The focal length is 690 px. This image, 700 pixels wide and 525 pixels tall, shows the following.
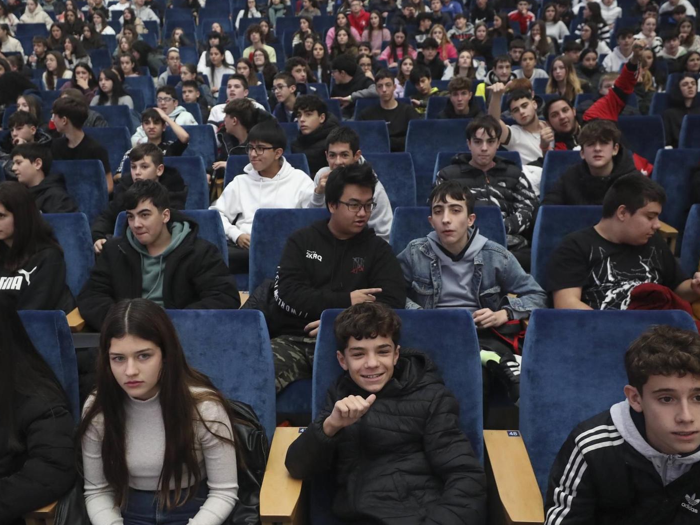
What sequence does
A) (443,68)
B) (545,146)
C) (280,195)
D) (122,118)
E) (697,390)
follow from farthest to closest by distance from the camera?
(443,68), (122,118), (545,146), (280,195), (697,390)

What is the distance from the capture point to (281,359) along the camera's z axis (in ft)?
6.84

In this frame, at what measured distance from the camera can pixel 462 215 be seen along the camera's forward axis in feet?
7.10

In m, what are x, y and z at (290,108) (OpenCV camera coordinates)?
(-0.43, -1.10, 4.95)

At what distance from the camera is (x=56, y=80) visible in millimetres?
6000

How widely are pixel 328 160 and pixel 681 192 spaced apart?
5.33 ft

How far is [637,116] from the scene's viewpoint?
3959 millimetres

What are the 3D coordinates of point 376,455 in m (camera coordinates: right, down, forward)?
(0.06, 0.44, 1.56)

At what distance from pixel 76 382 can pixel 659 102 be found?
432 centimetres

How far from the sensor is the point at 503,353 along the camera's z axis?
207cm

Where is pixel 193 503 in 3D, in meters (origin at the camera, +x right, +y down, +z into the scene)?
(-0.34, 0.53, 1.51)

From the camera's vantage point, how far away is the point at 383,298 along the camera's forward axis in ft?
7.17

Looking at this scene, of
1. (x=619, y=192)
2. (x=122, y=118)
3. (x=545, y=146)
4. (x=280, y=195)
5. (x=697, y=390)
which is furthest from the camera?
(x=122, y=118)

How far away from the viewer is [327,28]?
808 cm

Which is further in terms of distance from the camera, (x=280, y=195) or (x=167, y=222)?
(x=280, y=195)

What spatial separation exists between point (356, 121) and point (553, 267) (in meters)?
2.21

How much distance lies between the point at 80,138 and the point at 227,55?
3.06 metres

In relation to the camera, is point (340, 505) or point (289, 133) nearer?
point (340, 505)

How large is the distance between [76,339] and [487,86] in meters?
3.73

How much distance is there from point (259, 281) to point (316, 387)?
0.88m

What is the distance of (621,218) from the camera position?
7.05 feet

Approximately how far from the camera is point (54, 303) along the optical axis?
2303mm

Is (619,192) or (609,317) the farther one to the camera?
(619,192)
